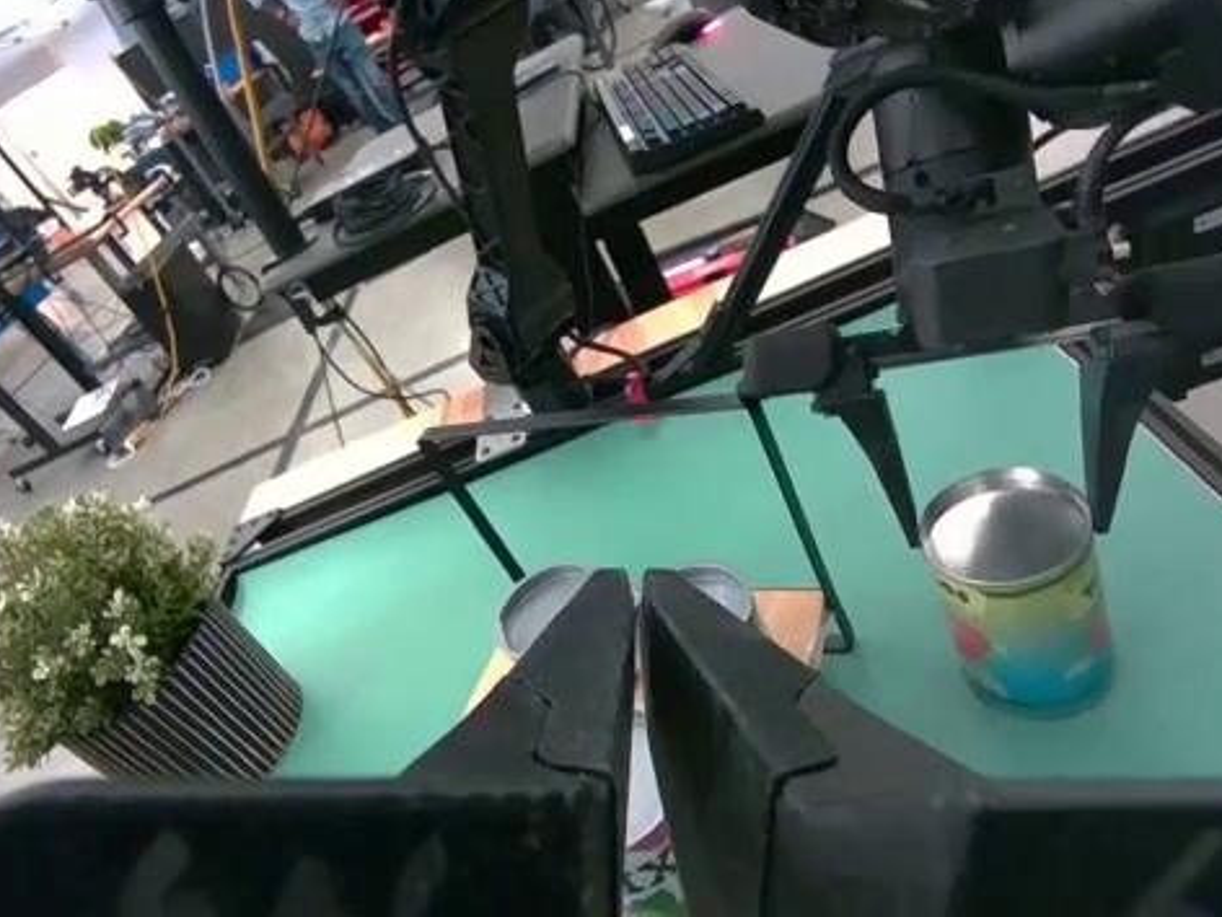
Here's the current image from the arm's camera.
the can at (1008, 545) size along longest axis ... 12 centimeters.
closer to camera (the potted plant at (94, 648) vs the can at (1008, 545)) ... The can.
